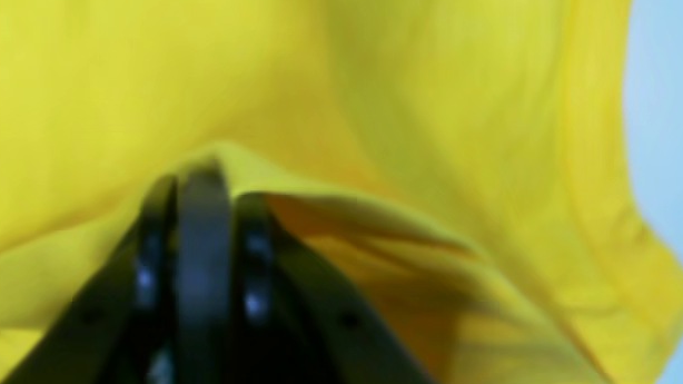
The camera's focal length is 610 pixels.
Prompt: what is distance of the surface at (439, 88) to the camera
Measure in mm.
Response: 192

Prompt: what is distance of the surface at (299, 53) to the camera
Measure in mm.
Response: 193

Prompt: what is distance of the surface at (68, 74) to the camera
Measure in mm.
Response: 188

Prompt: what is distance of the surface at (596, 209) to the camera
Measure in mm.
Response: 199

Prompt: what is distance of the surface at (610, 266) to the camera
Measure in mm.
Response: 199

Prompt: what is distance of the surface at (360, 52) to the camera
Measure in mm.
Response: 193

